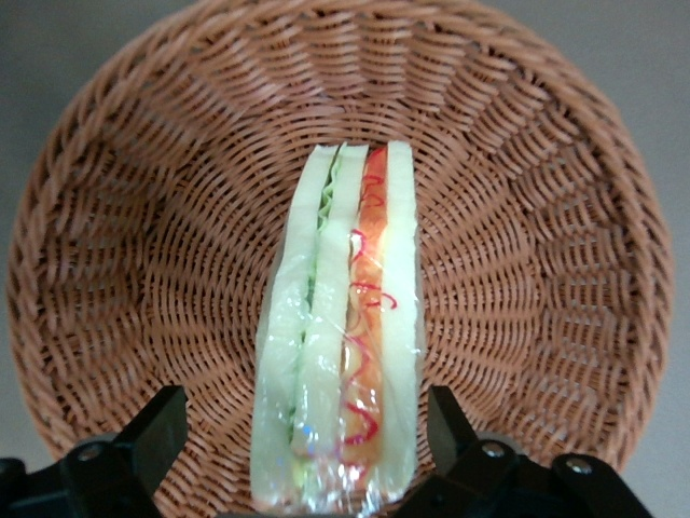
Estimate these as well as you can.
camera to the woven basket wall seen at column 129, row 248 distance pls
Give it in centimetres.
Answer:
21.6
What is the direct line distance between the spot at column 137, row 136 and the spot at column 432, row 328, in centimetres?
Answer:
17.3
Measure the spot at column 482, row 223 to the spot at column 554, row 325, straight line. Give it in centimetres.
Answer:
6.7
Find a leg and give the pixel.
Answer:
no leg visible
